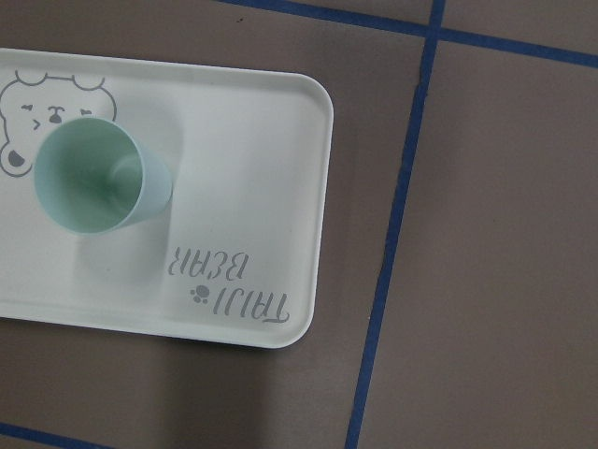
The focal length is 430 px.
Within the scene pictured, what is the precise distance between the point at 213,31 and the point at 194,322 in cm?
24.3

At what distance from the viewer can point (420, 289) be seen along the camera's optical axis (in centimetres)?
35.6

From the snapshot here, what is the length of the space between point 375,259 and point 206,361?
164mm

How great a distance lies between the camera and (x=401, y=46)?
1.167 ft

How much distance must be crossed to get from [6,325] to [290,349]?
24.3cm

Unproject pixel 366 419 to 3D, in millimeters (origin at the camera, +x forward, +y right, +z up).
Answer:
(357, 55, -162)

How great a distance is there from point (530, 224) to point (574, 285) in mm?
61

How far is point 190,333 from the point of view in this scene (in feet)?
1.17

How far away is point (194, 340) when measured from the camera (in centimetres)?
36.2

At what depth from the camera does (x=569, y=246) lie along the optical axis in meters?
0.35

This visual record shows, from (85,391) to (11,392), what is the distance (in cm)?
6.5

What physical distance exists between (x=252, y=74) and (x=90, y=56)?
13.7cm

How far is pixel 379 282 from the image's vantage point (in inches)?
14.05

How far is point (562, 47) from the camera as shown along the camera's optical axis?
352 millimetres

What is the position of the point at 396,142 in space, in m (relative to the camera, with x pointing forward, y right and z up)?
(0.356, 0.079, 0.066)

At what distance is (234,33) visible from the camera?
360mm

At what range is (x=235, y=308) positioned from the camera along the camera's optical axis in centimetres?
36.0

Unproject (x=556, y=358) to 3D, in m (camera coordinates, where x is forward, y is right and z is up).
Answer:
(0.353, 0.210, -0.111)
